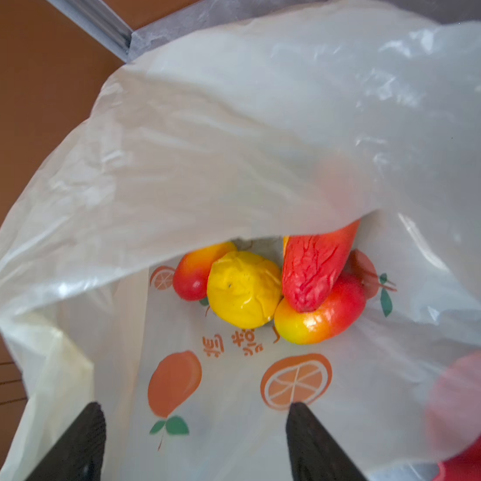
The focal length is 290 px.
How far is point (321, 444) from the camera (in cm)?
7.4
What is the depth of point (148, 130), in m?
0.14
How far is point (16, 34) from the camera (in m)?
0.47
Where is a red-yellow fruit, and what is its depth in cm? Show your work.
Pixel: (318, 321)
Edge pixels: (276, 330), (365, 293)
Apparent size = √((365 - 276)² + (330 - 293)²) = 96 px
True size ≈ 7.6 cm
Depth = focal length · true size / apparent size = 290 · 7.6 / 96 = 23.0 cm
